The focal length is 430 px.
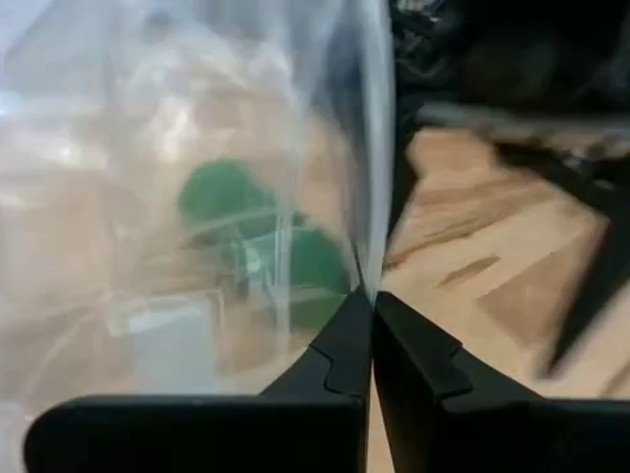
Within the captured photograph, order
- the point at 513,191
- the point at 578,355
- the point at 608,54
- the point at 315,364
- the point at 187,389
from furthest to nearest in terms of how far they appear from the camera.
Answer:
the point at 513,191 > the point at 578,355 > the point at 187,389 > the point at 608,54 > the point at 315,364

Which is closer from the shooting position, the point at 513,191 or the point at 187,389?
the point at 187,389

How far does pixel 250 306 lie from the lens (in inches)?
9.18

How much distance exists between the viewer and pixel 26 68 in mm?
292

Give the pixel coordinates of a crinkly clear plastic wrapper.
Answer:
[163, 212]

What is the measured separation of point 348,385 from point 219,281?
186 mm

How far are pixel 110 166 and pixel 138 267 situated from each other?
0.254 ft

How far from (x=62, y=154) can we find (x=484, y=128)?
0.780 feet

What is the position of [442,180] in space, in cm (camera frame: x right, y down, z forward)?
(12.9, -5.6, 42.6)

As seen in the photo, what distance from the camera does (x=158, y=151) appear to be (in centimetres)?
28.3

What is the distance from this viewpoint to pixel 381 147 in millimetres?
167

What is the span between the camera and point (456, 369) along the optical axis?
6.5 centimetres

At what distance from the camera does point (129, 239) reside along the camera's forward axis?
0.776ft

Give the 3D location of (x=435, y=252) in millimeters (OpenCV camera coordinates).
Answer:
(89, 12, 312)

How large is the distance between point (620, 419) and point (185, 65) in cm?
35.9

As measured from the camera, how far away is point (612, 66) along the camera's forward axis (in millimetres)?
131

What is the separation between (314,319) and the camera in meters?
0.237

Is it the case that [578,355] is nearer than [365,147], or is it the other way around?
[365,147]
